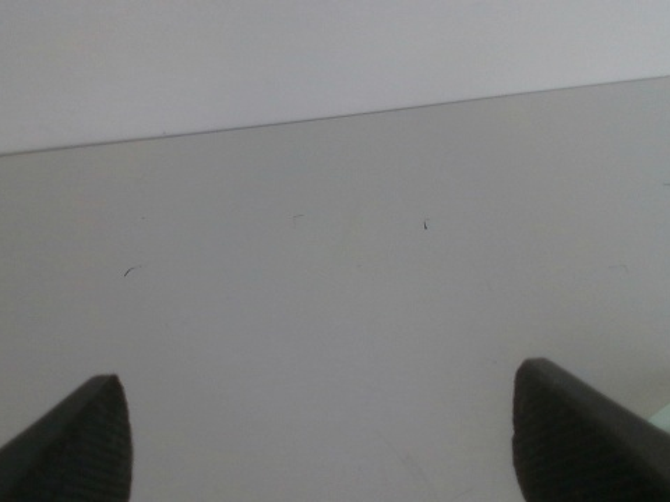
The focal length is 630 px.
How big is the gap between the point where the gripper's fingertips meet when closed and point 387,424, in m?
0.348

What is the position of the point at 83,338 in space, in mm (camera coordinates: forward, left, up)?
(494, 199, -69)

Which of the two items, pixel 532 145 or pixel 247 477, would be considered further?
pixel 532 145

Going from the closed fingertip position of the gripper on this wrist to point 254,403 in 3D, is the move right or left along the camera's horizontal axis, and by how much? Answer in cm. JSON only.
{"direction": "left", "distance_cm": 5.9}

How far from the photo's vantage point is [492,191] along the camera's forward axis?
576 millimetres

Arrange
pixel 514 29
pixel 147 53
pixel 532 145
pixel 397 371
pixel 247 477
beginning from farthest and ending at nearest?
pixel 532 145
pixel 514 29
pixel 147 53
pixel 397 371
pixel 247 477

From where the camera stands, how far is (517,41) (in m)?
0.583

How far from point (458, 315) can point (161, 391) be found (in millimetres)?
236

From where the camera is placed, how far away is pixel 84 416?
9.5 centimetres

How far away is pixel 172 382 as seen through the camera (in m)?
0.471

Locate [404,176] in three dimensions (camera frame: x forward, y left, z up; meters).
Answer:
(0.588, -0.064, 0.069)

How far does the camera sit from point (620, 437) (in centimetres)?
8.7

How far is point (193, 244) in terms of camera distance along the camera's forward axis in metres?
0.544

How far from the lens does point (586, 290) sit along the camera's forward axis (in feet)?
1.690

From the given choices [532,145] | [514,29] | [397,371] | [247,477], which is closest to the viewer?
[247,477]

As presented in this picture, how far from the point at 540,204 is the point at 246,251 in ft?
0.862

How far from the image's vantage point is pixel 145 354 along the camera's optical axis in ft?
1.589

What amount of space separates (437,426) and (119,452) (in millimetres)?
371

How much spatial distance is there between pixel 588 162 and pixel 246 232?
0.321 m

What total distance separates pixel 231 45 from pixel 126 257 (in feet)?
0.667

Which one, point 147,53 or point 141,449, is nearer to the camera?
point 141,449

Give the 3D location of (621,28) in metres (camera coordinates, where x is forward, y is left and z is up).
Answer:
(0.586, -0.260, 0.202)

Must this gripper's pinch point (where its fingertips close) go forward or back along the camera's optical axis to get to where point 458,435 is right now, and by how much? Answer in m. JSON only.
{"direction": "forward", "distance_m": 0.328}

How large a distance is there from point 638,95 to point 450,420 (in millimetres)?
404

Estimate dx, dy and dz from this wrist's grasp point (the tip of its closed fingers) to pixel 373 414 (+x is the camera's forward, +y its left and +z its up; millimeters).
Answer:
(337, -28, -89)

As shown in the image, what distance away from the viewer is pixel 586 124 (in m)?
0.624
